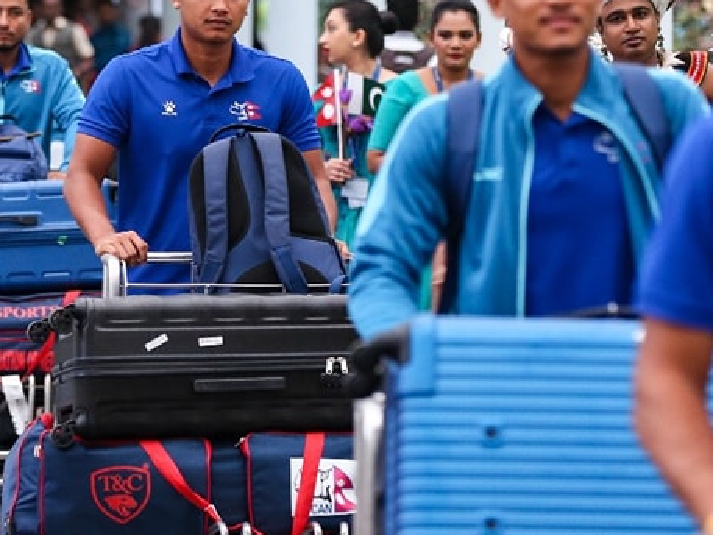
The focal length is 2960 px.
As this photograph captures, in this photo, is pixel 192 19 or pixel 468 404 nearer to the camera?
pixel 468 404

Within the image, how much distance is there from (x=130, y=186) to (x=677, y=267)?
461 cm

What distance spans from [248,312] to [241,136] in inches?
22.6

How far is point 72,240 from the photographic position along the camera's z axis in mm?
11436

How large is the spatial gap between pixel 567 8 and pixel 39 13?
26.1 m

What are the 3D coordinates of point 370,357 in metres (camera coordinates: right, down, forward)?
(0.02, 0.16, 5.19)

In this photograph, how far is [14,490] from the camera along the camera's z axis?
24.5 feet

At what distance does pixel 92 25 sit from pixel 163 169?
26509mm

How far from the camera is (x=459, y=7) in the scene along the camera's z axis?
13.1 metres

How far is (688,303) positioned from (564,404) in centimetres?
76

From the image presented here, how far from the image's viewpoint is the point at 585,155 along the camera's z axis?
536 centimetres

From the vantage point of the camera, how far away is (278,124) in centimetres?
852

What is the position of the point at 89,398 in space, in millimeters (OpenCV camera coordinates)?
(-668, 328, 7394)

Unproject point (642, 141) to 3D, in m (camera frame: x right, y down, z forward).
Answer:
(0.52, -0.23, 5.41)

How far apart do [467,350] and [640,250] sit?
696 mm

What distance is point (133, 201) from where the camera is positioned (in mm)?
8534

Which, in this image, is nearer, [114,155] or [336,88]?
[114,155]

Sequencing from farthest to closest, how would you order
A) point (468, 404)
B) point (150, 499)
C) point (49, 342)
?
point (49, 342) > point (150, 499) > point (468, 404)

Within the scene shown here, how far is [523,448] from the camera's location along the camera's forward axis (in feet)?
15.7

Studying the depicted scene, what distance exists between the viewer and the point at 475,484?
478 centimetres

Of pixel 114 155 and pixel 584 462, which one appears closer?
pixel 584 462

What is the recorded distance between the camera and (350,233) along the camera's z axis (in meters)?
13.9

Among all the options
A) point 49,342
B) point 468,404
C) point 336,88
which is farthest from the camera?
point 336,88
